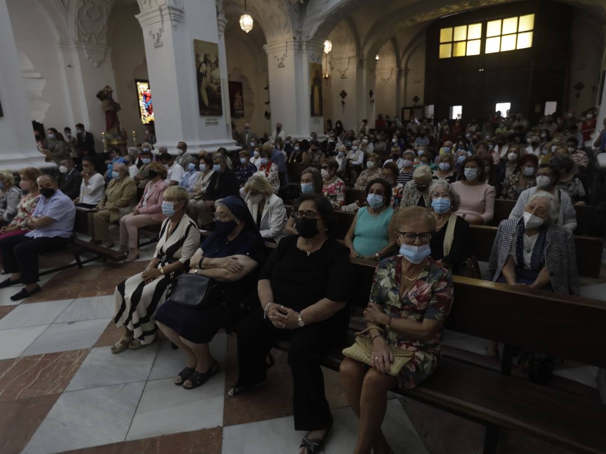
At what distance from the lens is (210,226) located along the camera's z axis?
5.68 meters

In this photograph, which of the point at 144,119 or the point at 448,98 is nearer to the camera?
the point at 144,119

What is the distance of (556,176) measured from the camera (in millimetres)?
3770

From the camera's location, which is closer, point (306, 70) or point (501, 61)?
point (306, 70)

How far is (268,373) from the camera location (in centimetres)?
266

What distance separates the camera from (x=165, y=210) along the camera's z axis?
3.26 metres

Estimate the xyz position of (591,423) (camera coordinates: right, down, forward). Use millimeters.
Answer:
(1201, 818, 1530)

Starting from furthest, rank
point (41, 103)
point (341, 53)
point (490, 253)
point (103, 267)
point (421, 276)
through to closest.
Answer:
1. point (341, 53)
2. point (41, 103)
3. point (103, 267)
4. point (490, 253)
5. point (421, 276)

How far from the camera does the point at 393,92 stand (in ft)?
68.6

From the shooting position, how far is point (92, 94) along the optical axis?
38.1 feet

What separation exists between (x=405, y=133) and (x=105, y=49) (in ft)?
35.3

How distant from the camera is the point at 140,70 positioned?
1386 centimetres

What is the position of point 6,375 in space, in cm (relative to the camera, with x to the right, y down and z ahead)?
(-213, 107, 278)

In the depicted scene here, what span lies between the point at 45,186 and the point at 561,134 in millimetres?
9598

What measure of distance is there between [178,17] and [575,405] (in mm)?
9194

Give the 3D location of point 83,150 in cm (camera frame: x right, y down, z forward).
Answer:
(-640, -223, 1120)

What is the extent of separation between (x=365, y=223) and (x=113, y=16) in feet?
44.1

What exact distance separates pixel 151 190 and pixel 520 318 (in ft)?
15.9

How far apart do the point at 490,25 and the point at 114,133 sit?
56.6 ft

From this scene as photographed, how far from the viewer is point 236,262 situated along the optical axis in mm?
2644

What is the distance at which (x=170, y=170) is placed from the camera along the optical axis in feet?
24.4

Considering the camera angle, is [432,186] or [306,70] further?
[306,70]

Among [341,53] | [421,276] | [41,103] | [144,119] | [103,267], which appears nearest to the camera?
[421,276]
